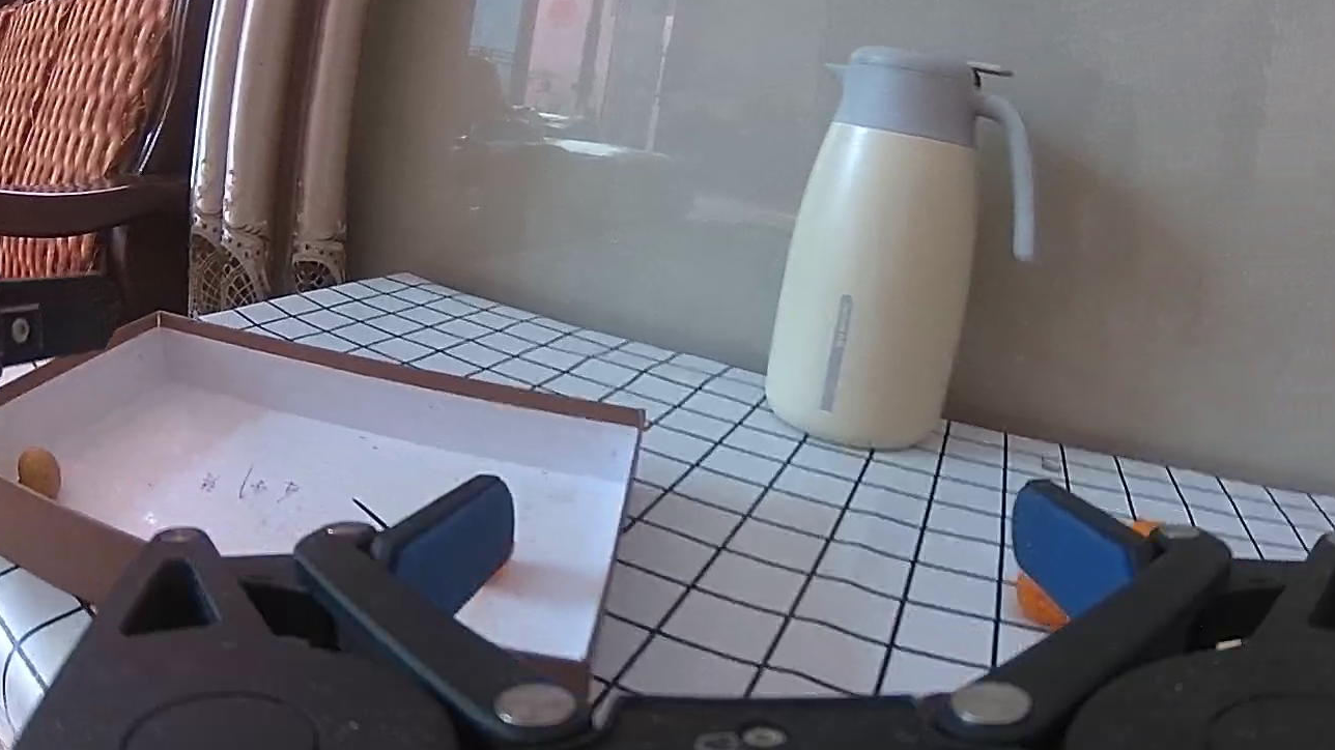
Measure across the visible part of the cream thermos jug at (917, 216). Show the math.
Physical span ≈ 27.3 cm
Endpoints: (872, 446), (949, 59)
Apparent span = √((949 − 872)² + (446 − 59)²) = 395 px
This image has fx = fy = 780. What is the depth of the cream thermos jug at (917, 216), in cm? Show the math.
Distance = focal length × physical span / apparent span = 780 × 27.3 / 395 = 53.9 cm
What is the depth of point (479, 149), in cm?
75.4
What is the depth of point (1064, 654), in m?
0.064
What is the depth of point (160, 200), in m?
0.696
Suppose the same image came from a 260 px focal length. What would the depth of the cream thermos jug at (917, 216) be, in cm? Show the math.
Distance = focal length × physical span / apparent span = 260 × 27.3 / 395 = 18.0 cm
